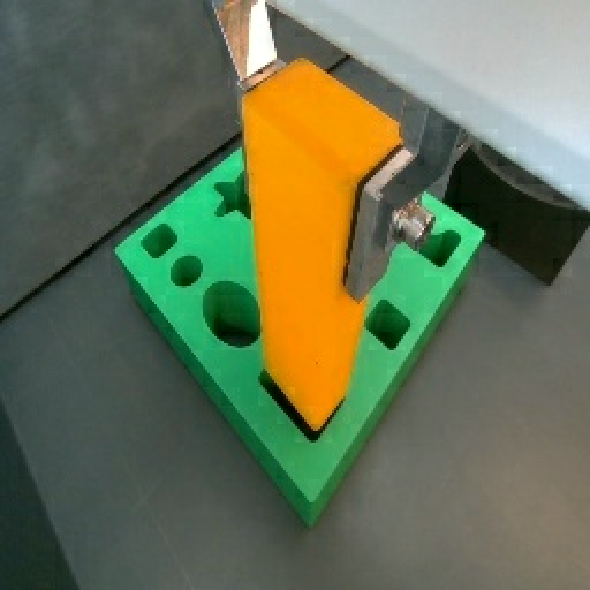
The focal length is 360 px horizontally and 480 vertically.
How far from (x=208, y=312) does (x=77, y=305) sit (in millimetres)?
147

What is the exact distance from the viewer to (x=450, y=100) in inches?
2.70

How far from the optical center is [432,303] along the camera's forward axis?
0.276m

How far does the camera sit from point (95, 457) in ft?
0.902

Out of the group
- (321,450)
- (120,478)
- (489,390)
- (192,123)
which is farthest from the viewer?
(192,123)

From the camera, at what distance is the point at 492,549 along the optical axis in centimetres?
23.8

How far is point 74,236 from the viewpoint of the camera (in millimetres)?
367

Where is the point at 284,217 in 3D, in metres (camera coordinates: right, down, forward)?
(-0.001, -0.023, 0.141)

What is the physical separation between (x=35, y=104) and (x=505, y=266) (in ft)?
1.565

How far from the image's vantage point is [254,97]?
128 millimetres

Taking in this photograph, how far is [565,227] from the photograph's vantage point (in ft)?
1.017

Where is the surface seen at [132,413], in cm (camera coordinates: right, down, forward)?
(-12.6, 7.1, 29.2)

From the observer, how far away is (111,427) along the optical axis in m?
0.286

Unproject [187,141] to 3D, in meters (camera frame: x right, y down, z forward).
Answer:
(-0.120, -0.140, 0.430)

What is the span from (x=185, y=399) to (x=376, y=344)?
15.7 cm

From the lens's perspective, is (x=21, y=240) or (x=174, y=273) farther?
(x=21, y=240)

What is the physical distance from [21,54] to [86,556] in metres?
0.345

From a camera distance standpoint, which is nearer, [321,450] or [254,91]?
[254,91]

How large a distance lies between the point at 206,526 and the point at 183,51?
0.388 meters

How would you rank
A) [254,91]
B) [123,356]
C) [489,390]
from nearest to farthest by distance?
[254,91] < [489,390] < [123,356]

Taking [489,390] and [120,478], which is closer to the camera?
[120,478]

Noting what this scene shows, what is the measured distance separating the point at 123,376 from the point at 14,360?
4.04 inches

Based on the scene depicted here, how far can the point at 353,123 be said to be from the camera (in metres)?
0.120
